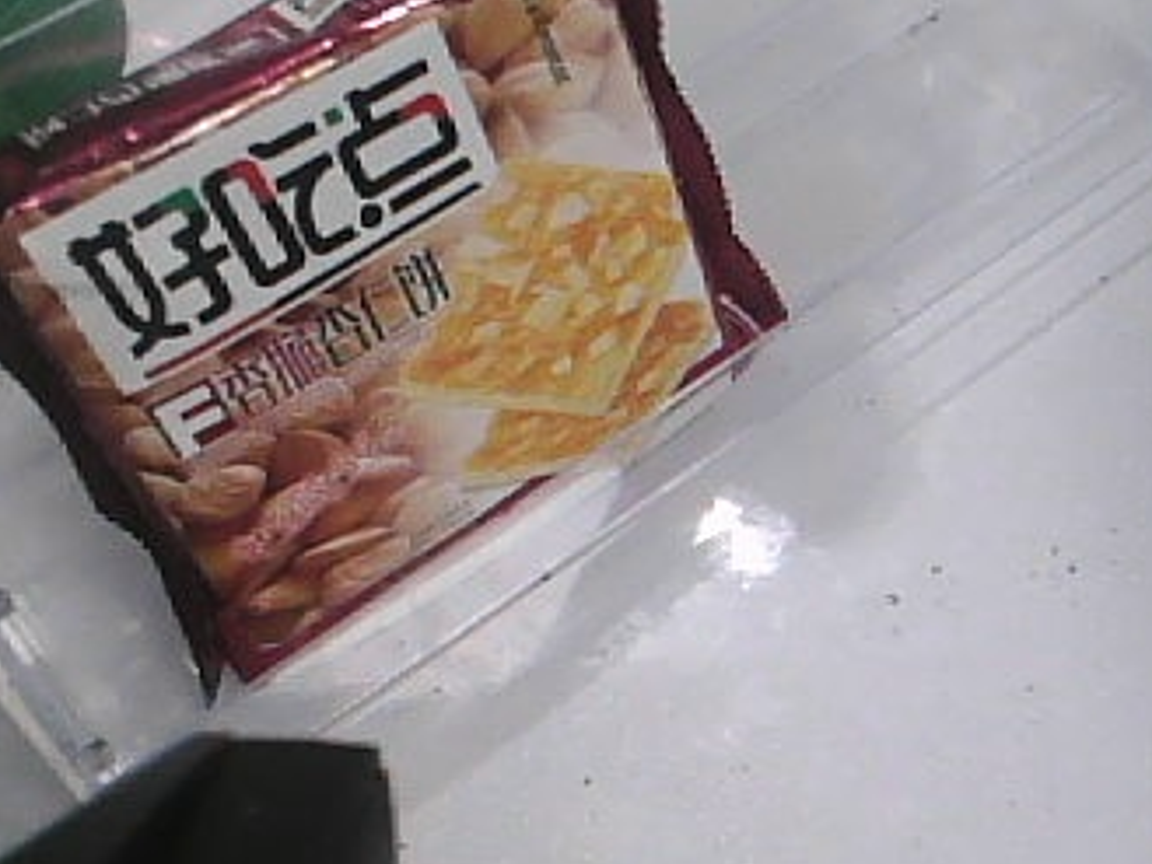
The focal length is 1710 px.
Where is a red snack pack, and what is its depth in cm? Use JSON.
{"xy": [369, 260], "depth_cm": 31.7}
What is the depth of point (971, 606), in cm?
37.9
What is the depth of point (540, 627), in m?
0.378
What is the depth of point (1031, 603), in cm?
38.0
